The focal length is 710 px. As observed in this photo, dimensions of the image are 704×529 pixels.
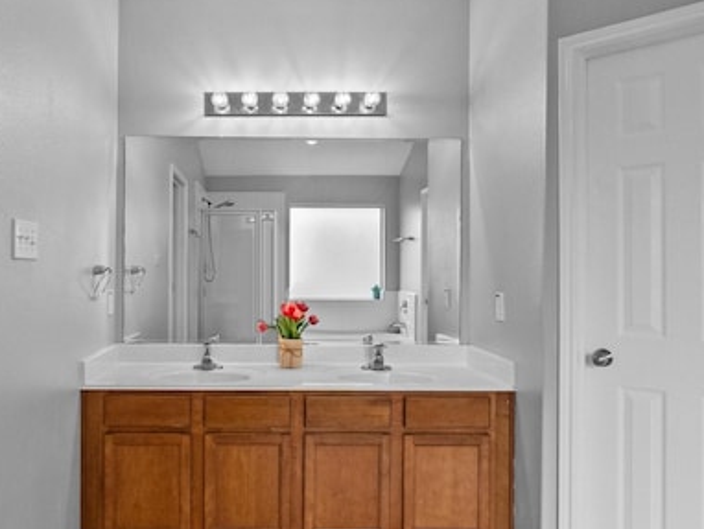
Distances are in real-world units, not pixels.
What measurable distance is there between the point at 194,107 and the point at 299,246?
0.85 meters

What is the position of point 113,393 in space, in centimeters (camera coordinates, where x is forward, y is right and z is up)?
(280, -98, -53)

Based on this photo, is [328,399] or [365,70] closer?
[328,399]

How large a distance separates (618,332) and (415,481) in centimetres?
99

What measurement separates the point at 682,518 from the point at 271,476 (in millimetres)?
1461

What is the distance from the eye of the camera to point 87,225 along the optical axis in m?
2.81

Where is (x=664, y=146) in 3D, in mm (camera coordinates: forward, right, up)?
(2466, 1007, 383)

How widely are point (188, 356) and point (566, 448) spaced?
5.77ft

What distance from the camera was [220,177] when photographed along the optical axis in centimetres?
347

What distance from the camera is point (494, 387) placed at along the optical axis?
2.96 meters

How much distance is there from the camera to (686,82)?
2.42 m

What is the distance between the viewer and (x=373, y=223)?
11.7 feet

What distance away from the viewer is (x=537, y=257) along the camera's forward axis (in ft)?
8.85

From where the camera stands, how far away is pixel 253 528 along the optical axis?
285cm

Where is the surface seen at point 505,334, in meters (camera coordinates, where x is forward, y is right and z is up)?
(3.04, 0.63, -0.29)

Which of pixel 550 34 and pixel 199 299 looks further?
pixel 199 299

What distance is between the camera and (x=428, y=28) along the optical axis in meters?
3.54

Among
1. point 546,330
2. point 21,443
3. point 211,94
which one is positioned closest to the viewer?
point 21,443

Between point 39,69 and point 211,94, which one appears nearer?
point 39,69

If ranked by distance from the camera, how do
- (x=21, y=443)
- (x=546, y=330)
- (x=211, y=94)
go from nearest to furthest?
(x=21, y=443), (x=546, y=330), (x=211, y=94)

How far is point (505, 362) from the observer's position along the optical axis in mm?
3004

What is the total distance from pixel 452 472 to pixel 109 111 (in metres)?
2.21

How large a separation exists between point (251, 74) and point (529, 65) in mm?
1334
